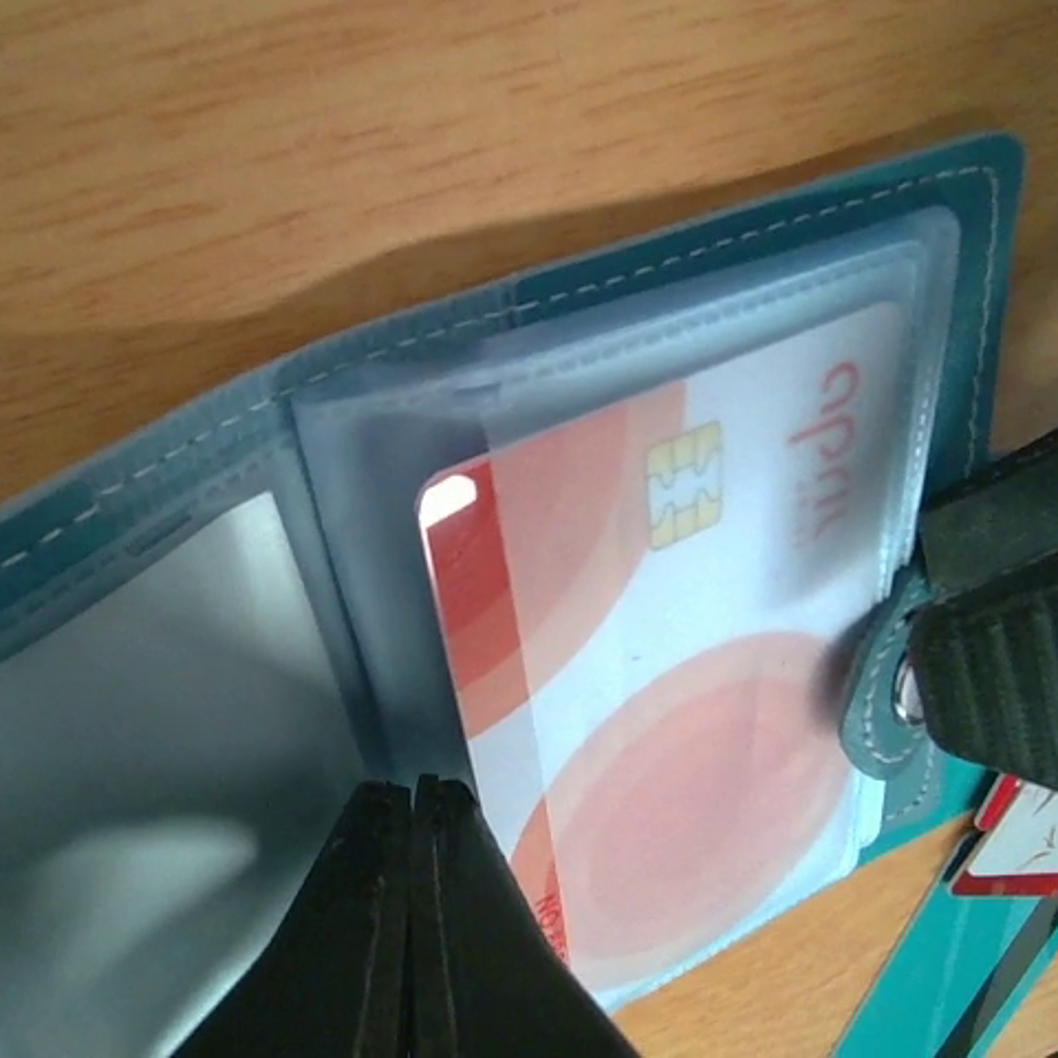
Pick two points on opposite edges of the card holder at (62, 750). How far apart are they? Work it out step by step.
Actual size ~ 4.5 cm
Opposite edges: (248, 376), (464, 775)
Size in pixels = sqrt((464 - 248)**2 + (775 - 376)**2) = 454 px
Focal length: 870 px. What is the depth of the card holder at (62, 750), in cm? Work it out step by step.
Distance from the camera = focal length * actual size / size in pixels = 870 * 4.5 / 454 = 8.6 cm
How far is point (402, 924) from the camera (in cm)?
6.6
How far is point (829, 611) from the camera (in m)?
0.097
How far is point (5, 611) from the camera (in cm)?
7.6
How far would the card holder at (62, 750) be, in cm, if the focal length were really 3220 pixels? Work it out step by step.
Distance from the camera = focal length * actual size / size in pixels = 3220 * 4.5 / 454 = 31.9 cm
